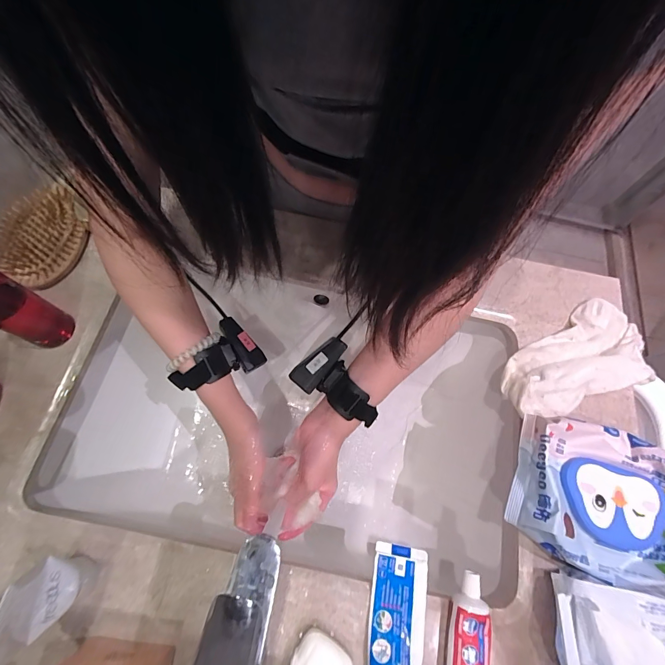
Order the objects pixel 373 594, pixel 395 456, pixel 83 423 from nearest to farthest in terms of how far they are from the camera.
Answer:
1. pixel 373 594
2. pixel 83 423
3. pixel 395 456

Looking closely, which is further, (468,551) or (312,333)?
(312,333)

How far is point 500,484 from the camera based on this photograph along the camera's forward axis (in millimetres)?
429

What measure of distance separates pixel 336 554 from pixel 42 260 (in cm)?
53.0

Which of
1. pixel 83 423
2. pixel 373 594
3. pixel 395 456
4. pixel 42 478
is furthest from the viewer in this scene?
pixel 395 456

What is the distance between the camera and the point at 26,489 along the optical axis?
35.3 cm

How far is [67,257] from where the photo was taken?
425 mm

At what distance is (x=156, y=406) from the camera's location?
0.509 m

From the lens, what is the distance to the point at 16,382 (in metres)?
0.376

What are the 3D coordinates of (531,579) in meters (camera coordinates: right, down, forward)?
(0.196, 0.244, 0.342)

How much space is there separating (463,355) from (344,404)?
0.254 metres

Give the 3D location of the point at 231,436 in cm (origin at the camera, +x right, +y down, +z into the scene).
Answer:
(-11.1, 11.4, 38.1)

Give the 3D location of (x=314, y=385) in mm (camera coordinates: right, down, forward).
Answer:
(-20, 58, 377)

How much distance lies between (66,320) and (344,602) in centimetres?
42.9

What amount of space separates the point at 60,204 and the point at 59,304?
12.9 centimetres

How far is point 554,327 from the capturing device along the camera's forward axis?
1.467 ft

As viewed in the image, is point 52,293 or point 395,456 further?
point 395,456

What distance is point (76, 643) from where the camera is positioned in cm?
30.6

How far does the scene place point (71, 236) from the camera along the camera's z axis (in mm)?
427

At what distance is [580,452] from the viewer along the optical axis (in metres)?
0.351

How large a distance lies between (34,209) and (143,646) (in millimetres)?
474

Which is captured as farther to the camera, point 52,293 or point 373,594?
point 52,293

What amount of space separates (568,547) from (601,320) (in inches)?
11.22
